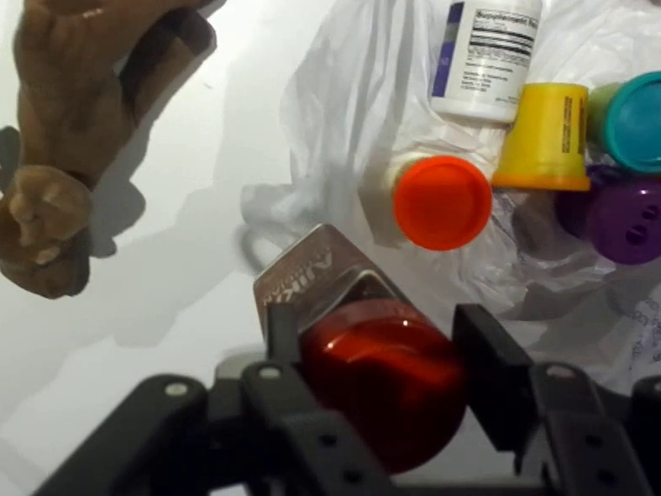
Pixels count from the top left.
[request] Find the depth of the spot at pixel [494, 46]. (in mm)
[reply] 323 mm
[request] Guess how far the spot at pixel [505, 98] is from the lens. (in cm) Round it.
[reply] 33 cm
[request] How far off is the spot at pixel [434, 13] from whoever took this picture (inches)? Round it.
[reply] 14 in
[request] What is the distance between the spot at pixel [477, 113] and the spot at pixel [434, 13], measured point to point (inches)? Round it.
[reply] 3 in
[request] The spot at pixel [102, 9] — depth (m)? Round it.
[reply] 0.28 m
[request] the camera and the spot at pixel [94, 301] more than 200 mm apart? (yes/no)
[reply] yes
